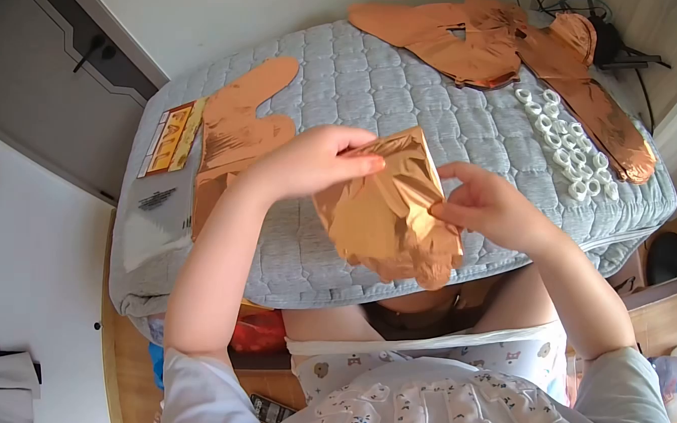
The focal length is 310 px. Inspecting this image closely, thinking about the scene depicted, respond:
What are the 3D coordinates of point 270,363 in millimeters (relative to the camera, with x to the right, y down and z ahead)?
(-180, 376, 701)

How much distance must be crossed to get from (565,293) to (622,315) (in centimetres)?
10.6

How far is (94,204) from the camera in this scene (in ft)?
5.417

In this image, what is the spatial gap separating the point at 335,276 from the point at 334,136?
22.1cm

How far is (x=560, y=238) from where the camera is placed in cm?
25.1

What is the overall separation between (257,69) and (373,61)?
258 millimetres

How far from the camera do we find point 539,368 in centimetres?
43.4

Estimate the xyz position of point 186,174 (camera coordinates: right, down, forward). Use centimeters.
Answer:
(-29.8, -8.0, 55.3)

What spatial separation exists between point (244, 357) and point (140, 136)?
64.0 cm

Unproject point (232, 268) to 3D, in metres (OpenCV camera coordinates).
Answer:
(-0.110, 0.056, 0.303)

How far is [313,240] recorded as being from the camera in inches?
17.43

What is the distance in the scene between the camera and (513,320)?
0.490 meters

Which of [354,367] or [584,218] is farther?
[354,367]

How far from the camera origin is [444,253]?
1.038ft

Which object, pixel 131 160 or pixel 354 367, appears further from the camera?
pixel 131 160

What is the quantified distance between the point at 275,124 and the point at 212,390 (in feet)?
1.441

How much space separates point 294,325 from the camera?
59.6cm

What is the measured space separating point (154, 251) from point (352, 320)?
1.355 feet

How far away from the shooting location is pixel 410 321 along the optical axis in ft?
3.301

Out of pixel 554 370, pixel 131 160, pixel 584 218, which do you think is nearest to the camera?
pixel 584 218

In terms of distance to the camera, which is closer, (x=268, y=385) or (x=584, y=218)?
(x=584, y=218)

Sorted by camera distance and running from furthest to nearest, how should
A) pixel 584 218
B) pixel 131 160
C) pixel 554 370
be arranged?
pixel 131 160
pixel 554 370
pixel 584 218

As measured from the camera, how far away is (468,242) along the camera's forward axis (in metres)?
0.394
